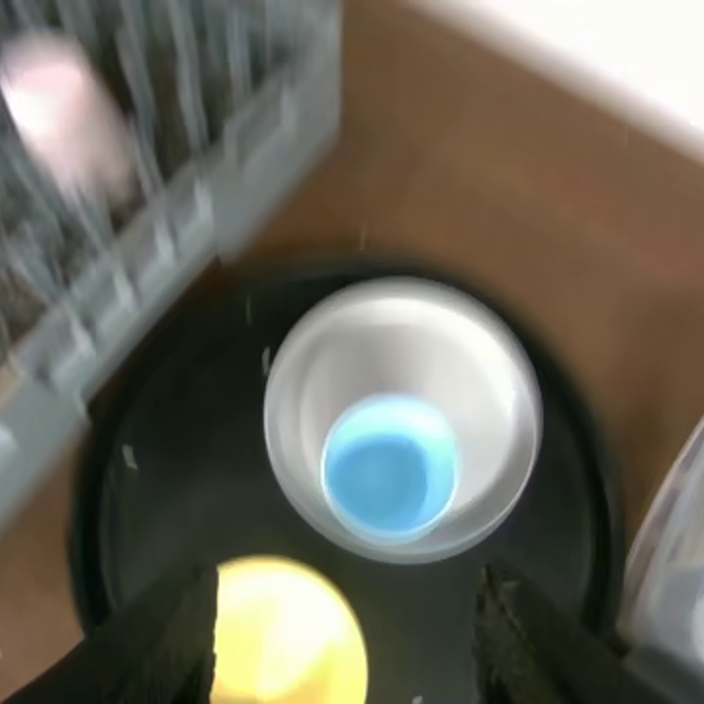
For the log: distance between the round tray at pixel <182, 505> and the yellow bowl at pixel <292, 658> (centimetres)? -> About 12.0 cm.
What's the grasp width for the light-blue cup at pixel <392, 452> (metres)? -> About 0.095 m.
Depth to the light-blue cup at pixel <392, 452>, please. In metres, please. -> About 0.443 m.
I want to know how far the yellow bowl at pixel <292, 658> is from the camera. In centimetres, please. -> About 39.4 cm.
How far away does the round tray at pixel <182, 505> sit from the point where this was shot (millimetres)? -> About 426 mm.
